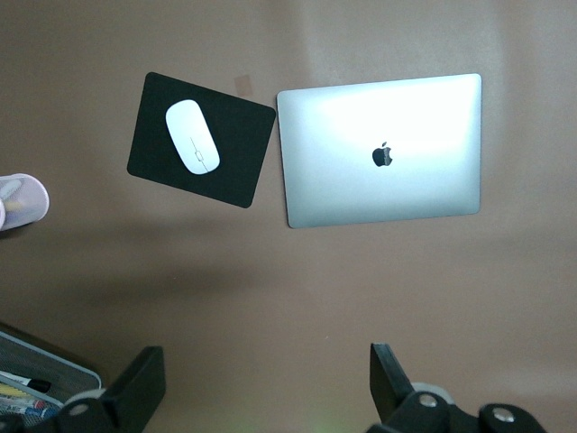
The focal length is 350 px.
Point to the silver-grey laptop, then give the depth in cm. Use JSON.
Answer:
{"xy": [379, 150], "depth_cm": 53.4}

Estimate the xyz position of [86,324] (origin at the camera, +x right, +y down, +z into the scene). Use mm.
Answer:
(-362, 183, 612)

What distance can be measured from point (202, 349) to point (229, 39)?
1.676 ft

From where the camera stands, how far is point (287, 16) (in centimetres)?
50.6

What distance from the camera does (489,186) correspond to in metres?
0.546

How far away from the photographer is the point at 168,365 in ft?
2.047

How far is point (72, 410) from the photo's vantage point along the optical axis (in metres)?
0.102

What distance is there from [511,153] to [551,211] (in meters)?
0.117

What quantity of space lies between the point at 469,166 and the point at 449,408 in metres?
0.510

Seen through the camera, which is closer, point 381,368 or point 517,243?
point 381,368

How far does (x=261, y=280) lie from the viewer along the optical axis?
0.587 m

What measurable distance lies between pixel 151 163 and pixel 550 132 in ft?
2.032

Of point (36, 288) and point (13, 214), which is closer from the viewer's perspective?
point (13, 214)

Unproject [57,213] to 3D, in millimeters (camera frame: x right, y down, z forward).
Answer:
(-388, -12, 574)

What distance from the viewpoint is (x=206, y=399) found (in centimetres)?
63.6

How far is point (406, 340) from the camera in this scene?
60.2 cm

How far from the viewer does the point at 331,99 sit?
0.522 m
